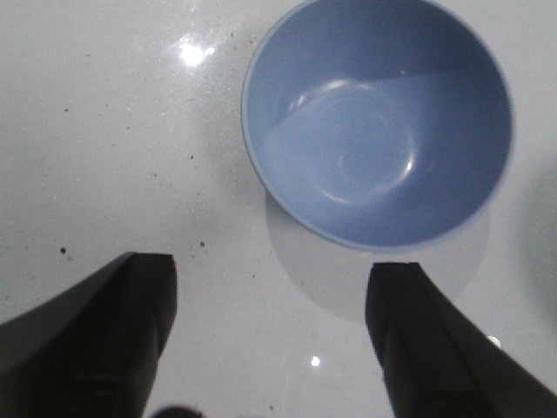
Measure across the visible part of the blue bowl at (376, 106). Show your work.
Real size ≈ 13.1 cm
Edges: (243, 124), (511, 124)
Apparent size = 511 − 243 = 268 px
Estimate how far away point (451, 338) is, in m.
0.083
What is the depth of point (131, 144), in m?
0.258
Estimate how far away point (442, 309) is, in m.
0.092
